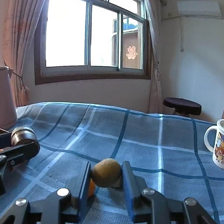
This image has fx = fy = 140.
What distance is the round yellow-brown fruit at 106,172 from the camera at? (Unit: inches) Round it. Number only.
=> 4
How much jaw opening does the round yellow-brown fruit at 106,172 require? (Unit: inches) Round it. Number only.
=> 1
